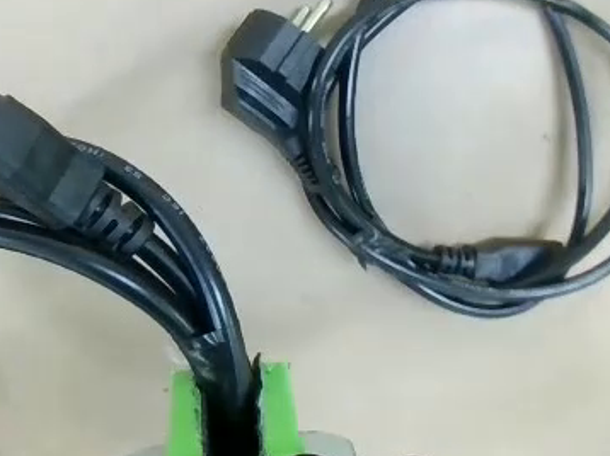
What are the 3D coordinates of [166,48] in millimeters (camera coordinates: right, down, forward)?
(-54, -72, 234)

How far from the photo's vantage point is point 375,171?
0.837 ft

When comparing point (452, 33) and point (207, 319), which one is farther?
point (452, 33)

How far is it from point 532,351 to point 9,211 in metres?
0.25

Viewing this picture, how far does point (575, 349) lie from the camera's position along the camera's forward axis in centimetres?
28.8

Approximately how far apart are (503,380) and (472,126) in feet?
0.41

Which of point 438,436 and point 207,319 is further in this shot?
point 438,436

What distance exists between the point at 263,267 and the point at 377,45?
0.10 m

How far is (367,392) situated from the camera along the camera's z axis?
11.08 inches

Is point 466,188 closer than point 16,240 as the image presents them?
No

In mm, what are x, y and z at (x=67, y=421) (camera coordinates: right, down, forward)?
(-113, 92, 270)

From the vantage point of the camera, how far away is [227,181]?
0.821ft

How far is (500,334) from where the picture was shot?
28.1 cm

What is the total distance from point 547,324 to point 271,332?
134mm

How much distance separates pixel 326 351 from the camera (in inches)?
10.78

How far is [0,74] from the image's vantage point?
0.750ft

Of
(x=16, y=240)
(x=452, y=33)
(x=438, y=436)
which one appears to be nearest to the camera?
(x=16, y=240)

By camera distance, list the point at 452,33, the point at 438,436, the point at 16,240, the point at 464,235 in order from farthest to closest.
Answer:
1. the point at 438,436
2. the point at 464,235
3. the point at 452,33
4. the point at 16,240

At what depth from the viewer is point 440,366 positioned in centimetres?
28.2

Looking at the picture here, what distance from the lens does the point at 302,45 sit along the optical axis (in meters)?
0.21

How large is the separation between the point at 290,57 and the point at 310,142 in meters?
0.03

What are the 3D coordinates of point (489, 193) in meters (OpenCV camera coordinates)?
(0.081, -0.016, 0.263)

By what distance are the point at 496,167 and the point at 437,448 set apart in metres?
0.14
